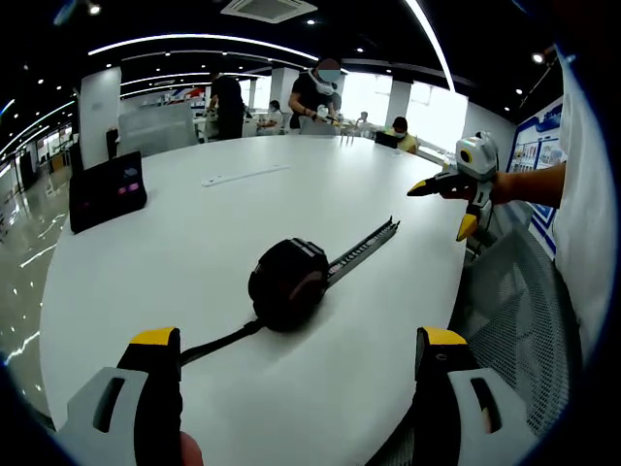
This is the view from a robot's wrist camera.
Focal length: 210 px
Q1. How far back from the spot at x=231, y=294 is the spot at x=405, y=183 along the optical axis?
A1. Roughly 50.4 centimeters

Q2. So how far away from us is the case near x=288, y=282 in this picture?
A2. Roughly 16.9 centimeters

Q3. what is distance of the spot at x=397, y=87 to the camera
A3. Roughly 395.8 centimeters

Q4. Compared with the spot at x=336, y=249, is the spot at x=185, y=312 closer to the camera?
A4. Yes

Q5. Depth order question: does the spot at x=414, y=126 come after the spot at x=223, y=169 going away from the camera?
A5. Yes

